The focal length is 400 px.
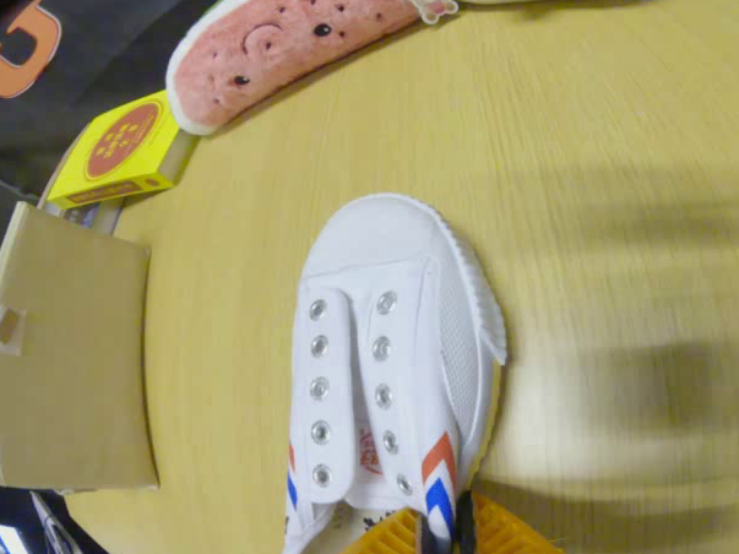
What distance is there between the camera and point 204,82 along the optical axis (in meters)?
0.29

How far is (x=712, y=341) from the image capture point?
0.338 ft

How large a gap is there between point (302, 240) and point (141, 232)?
284mm

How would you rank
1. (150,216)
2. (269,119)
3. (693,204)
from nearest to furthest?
(693,204)
(269,119)
(150,216)

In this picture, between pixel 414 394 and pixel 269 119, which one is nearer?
pixel 414 394

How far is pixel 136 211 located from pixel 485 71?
0.43m

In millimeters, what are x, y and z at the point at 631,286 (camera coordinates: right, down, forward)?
(100, 1, 129)

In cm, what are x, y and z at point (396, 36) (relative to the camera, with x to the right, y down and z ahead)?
(0.7, -24.9, 28.9)

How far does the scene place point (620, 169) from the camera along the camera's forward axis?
149 millimetres

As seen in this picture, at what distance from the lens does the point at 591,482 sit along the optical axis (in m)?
0.11

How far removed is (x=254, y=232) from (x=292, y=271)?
0.203 feet

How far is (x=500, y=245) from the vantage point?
0.17 meters

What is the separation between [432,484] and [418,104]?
242 millimetres

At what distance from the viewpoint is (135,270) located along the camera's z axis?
33.3 centimetres

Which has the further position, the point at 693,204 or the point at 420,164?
the point at 420,164

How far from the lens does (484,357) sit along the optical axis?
0.13 meters

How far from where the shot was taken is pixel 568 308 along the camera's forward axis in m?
0.14

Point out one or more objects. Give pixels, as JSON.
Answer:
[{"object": "yellow carton", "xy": [126, 148]}, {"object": "watermelon plush", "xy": [288, 42]}]
